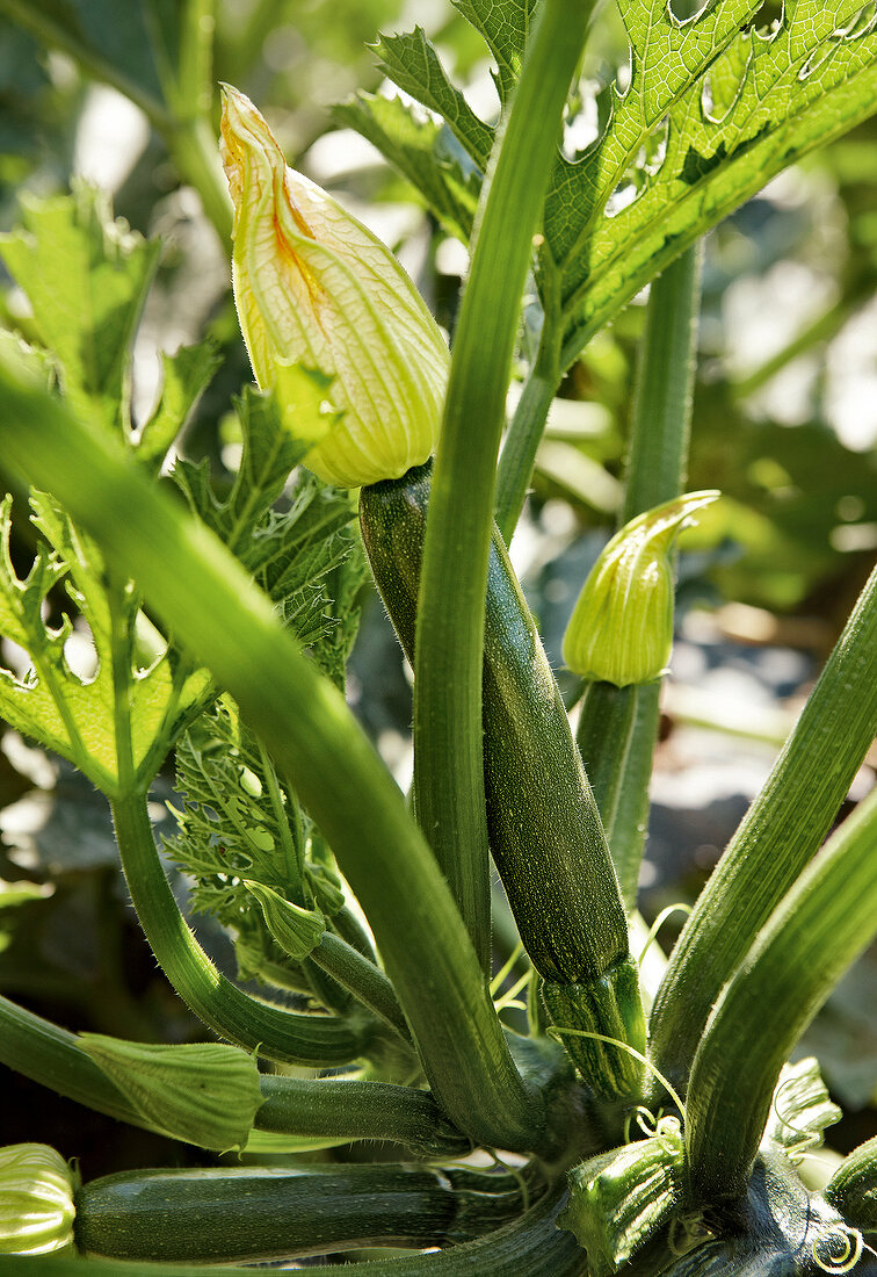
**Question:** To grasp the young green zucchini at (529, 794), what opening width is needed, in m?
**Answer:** 0.029 m

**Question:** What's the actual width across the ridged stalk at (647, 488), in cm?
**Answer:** 2.3 cm

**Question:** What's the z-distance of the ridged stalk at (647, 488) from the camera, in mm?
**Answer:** 651 mm

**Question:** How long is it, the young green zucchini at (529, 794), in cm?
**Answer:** 18.3 cm

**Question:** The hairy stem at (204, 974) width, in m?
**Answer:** 0.012 m

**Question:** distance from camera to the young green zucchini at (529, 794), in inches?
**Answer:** 19.9 in

